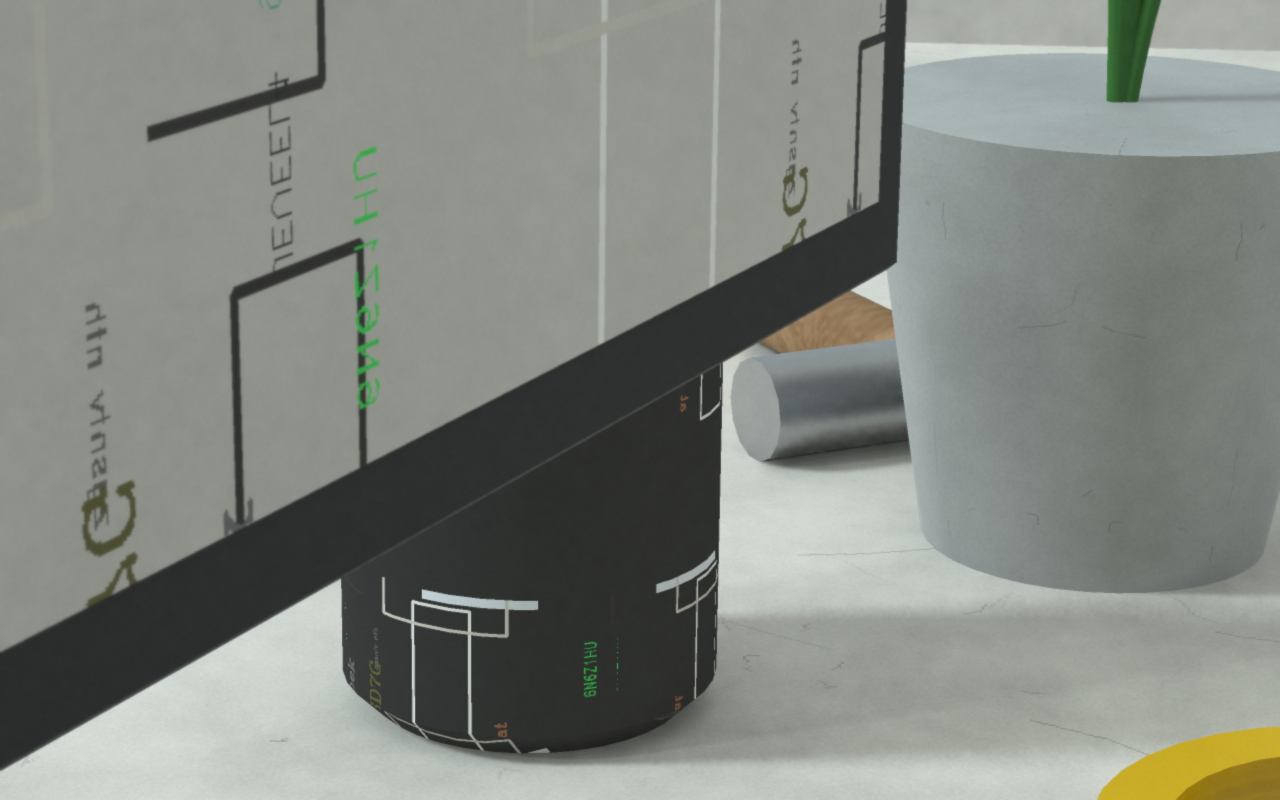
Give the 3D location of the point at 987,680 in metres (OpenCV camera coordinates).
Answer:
(0.073, 0.059, 0.637)

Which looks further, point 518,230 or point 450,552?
point 450,552

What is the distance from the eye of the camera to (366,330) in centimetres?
30.8

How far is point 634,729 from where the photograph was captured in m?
0.60

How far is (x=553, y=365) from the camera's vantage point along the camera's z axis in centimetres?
34.6

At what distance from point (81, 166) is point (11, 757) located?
5.3 centimetres

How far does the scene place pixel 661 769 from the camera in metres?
0.59

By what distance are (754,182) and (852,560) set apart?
0.33 metres

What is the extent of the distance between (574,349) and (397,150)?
0.162 feet

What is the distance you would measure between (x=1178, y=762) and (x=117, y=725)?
21.3 centimetres

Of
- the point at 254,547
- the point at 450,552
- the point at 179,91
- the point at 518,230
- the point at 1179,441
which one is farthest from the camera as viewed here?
the point at 1179,441

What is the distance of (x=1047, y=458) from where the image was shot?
0.68 meters

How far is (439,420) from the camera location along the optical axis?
1.065ft

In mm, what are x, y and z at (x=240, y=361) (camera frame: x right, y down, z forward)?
(-38, -4, 289)

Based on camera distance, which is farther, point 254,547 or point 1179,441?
point 1179,441

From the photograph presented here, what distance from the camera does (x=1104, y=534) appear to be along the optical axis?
0.68 metres

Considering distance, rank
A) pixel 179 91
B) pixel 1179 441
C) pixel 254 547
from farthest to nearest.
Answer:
1. pixel 1179 441
2. pixel 254 547
3. pixel 179 91

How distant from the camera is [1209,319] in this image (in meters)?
0.66

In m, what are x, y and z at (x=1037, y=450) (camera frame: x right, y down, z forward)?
(0.089, 0.011, 0.676)

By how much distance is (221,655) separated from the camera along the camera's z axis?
0.64m

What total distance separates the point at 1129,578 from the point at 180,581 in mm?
429

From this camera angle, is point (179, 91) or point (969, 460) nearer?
point (179, 91)

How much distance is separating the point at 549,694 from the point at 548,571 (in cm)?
2.6
